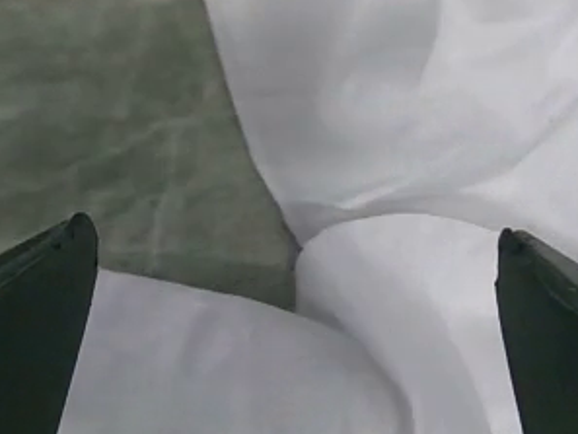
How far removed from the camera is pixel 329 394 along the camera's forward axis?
235 mm

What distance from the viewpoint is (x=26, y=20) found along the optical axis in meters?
0.220

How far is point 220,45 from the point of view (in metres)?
0.251

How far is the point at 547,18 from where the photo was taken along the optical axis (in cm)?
29.7

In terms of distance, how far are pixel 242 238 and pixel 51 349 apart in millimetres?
146

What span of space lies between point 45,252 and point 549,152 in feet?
0.840

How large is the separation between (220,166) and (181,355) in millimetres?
66

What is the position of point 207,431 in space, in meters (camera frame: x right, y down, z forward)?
(-0.024, 0.062, 0.229)

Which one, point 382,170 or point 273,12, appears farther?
point 382,170

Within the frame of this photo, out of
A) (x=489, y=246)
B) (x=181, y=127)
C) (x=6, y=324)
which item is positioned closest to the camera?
(x=6, y=324)

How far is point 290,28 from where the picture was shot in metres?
0.246

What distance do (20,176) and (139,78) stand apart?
47 millimetres

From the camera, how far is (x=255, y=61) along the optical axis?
0.843ft

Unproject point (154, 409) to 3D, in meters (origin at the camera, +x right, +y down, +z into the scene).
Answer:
(-0.040, 0.057, 0.233)

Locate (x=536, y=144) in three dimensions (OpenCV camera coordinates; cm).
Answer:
(10.7, -3.1, 32.5)

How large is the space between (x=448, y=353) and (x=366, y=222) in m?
0.053

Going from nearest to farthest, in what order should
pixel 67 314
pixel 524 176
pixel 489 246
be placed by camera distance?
pixel 67 314
pixel 489 246
pixel 524 176

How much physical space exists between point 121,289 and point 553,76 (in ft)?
0.629

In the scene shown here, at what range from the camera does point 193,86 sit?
0.250 m

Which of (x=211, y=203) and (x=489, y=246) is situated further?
(x=489, y=246)

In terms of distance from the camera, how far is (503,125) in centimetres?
31.3

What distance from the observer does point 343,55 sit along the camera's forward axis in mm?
241

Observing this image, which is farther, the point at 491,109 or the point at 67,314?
the point at 491,109
